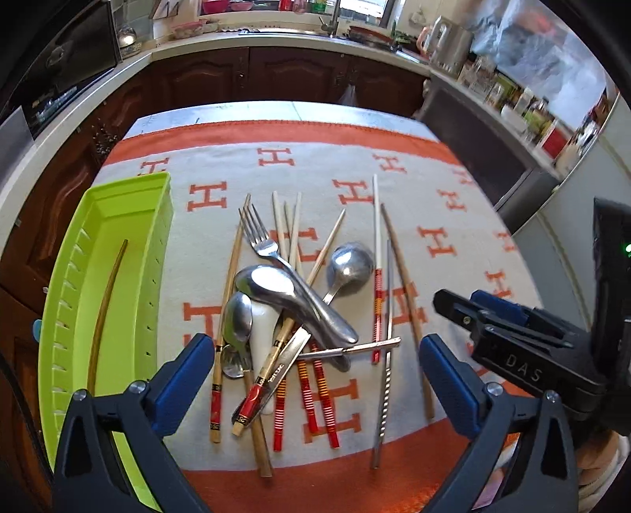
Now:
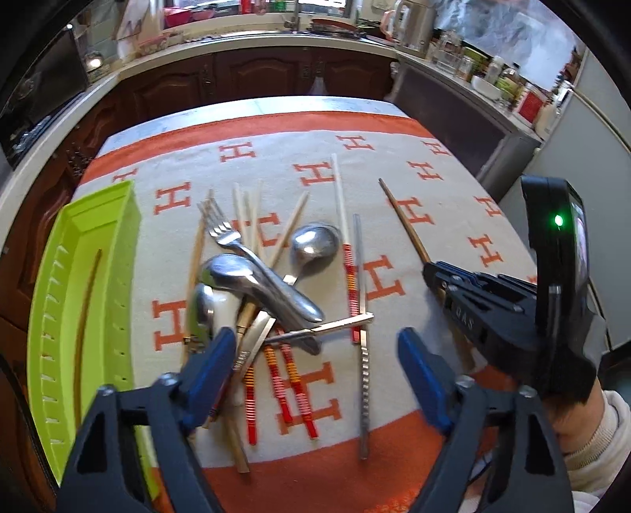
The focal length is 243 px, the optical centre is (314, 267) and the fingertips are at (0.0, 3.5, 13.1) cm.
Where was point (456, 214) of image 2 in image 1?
[477, 248]
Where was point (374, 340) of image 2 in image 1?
[397, 362]
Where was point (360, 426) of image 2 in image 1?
[376, 439]
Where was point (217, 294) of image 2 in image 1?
[256, 305]
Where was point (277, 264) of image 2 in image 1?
[314, 281]
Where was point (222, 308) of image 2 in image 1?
[261, 321]
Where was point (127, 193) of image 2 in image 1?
[163, 186]
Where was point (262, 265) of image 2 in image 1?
[301, 281]
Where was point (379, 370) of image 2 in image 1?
[398, 390]
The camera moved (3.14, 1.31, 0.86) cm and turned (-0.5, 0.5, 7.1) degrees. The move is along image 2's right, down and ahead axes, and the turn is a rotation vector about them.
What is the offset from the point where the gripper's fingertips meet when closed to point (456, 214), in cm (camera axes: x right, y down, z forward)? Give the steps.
In image 1: (477, 248)
Lens distortion: too large to triangulate
Depth ≈ 27.9 cm
Right of the camera ≈ 19.1 cm
Down from the camera ≈ -7.1 cm
Offset = (right, down, depth) - fingertips = (19.1, -7.1, 27.9) - (0.0, 3.5, 13.1) = (19.1, -10.6, 14.8) cm
Would the fingertips close on that exact spot? no
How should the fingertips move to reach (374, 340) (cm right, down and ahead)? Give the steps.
In image 1: (397, 362)
Lens distortion: too large to triangulate
Depth ≈ 18.5 cm
Right of the camera ≈ 4.9 cm
Down from the camera ≈ 5.8 cm
Offset = (right, down, depth) - fingertips = (4.9, 5.8, 18.5) - (0.0, 3.5, 13.1) = (4.9, 2.3, 5.4) cm
Would the fingertips close on that exact spot? no
